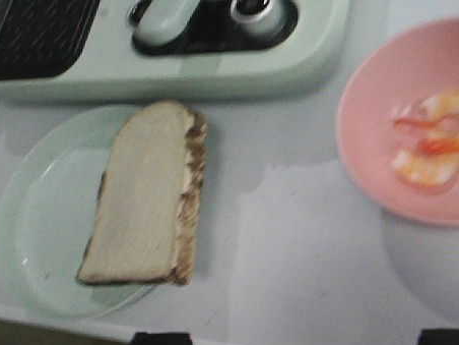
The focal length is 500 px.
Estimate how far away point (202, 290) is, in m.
0.356
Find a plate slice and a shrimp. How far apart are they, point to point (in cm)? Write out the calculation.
Plate slice: pixel (46, 219), depth ≈ 42.5 cm
Shrimp: pixel (458, 102), depth ≈ 31.9 cm
Offset in the image plane ≈ 32.1 cm
Depth offset = 42.5 - 31.9 = 10.6 cm
Distance = sqrt(offset in the image plane^2 + depth offset^2) = sqrt(32.1^2 + 10.6^2) = 33.8 cm
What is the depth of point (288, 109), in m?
0.384
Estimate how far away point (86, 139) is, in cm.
43.4
